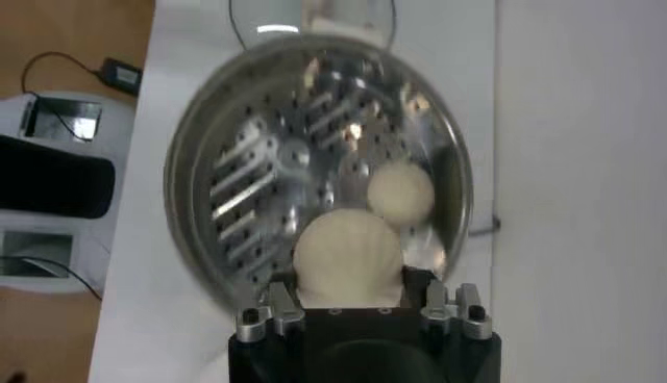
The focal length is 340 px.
Q1. More than 60 cm between the camera and the bun already placed at (x=400, y=192)?
1) Yes 2) No
A1. 2) No

Q2. Distance of point (x=70, y=52) from the lens?
1) 235.1 cm 2) 121.1 cm
A2. 2) 121.1 cm

Q3. Out of point (x=35, y=94) and point (x=587, y=83), which is closer in?
1) point (x=35, y=94) 2) point (x=587, y=83)
A3. 2) point (x=587, y=83)

